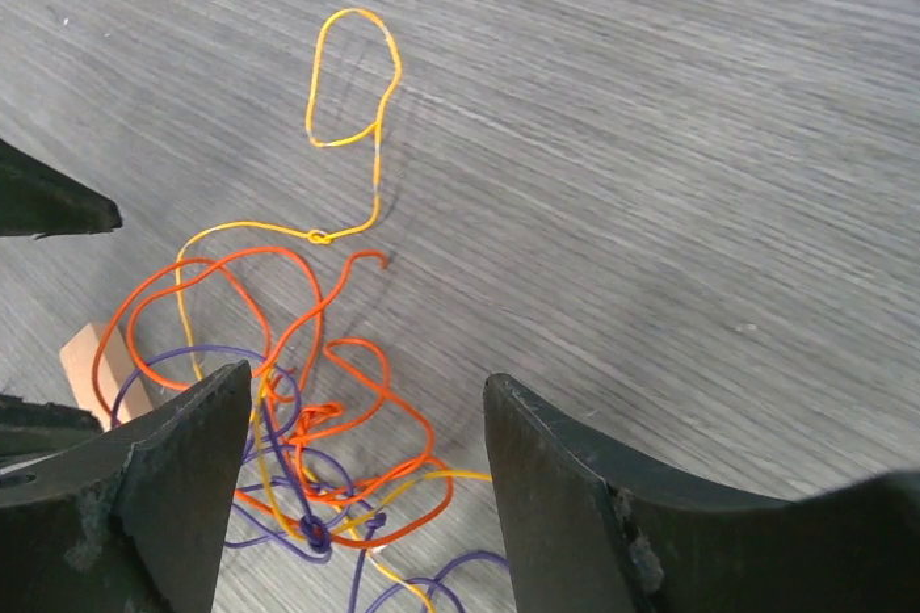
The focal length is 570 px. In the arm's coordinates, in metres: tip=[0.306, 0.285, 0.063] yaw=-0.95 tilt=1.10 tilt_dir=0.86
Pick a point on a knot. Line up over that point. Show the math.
Knot: pixel (313, 528)
Going straight down, the gripper lands at: (427, 388)
Offset right in the image ≈ -0.043 m
Offset up in the image ≈ -0.049 m
Image right, in the arm's axes = (cos(yaw), sin(yaw)) = (cos(-0.95), sin(-0.95)) = (0.582, -0.813)
Image up, in the arm's axes = (-sin(yaw), cos(yaw)) = (0.813, 0.582)
Move = offset right * image right + offset up * image up = -0.043 * (0.582, -0.813) + (-0.049) * (0.813, 0.582) = (-0.065, 0.006) m
New position = tip + move = (0.306, 0.285) + (-0.065, 0.006) = (0.241, 0.291) m
Length of the move = sqrt((-0.065)^2 + 0.006^2) = 0.065 m
Lined up already (within 0.02 m)? 0.065 >= 0.02, so no
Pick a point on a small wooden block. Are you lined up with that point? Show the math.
Small wooden block: pixel (76, 353)
Going straight down, the gripper lands at: (427, 388)
Offset right in the image ≈ -0.157 m
Offset up in the image ≈ 0.016 m
Image right, in the arm's axes = (cos(yaw), sin(yaw)) = (cos(-0.95), sin(-0.95)) = (0.582, -0.813)
Image up, in the arm's axes = (-sin(yaw), cos(yaw)) = (0.813, 0.582)
Move = offset right * image right + offset up * image up = -0.157 * (0.582, -0.813) + 0.016 * (0.813, 0.582) = (-0.078, 0.137) m
New position = tip + move = (0.306, 0.285) + (-0.078, 0.137) = (0.228, 0.422) m
Length of the move = sqrt((-0.078)^2 + 0.137^2) = 0.158 m
Lined up (within 0.02 m)? 0.158 >= 0.02, so no
